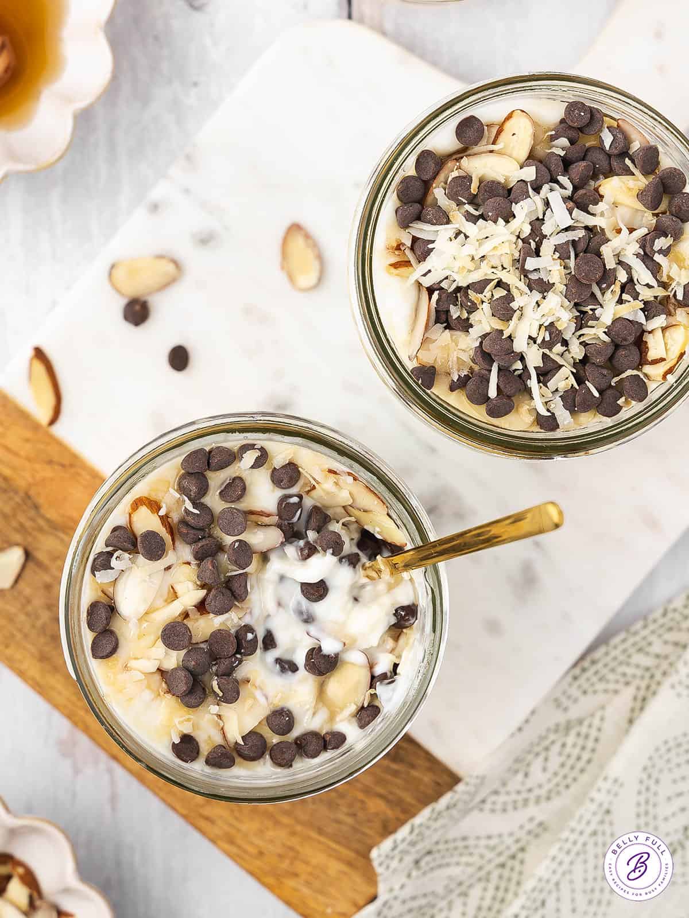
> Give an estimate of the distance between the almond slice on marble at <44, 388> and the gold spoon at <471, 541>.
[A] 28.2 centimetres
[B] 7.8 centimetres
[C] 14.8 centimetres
[C] 14.8 centimetres
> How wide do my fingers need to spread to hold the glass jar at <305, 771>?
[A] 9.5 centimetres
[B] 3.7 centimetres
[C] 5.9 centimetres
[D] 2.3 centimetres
[A] 9.5 centimetres
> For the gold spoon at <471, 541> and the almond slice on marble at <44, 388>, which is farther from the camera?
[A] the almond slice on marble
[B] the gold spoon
[A] the almond slice on marble
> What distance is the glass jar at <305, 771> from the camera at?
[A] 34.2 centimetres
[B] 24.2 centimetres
[A] 34.2 centimetres
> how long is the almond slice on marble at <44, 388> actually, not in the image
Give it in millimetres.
23 millimetres
